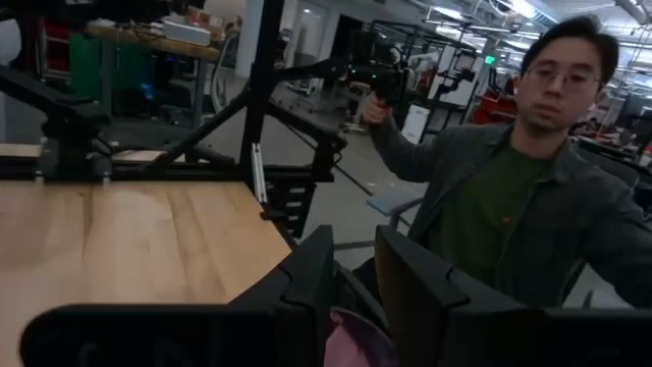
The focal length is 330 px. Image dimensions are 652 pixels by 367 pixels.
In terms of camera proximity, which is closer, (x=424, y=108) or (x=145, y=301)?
(x=145, y=301)

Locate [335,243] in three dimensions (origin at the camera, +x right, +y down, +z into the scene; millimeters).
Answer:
(58, 436, 2564)

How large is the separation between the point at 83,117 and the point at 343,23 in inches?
218.48

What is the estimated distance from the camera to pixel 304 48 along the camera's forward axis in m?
5.39

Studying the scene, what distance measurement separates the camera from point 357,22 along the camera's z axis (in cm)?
552.7

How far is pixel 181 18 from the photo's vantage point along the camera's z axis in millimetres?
2865

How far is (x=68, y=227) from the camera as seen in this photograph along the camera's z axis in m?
0.55

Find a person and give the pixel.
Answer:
(509, 194)

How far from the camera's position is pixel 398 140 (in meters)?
0.95

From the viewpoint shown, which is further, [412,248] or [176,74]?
[176,74]

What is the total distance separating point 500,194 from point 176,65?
10.390 feet

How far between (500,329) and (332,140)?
3.225 ft

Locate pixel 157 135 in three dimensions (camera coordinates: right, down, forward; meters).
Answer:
(-1.424, -0.432, 2.735)

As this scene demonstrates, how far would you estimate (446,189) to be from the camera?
841 mm

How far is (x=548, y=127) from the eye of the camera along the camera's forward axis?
0.72 m

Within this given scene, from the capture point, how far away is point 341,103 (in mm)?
5448

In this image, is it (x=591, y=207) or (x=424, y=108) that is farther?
(x=424, y=108)

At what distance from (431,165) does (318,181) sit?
347mm
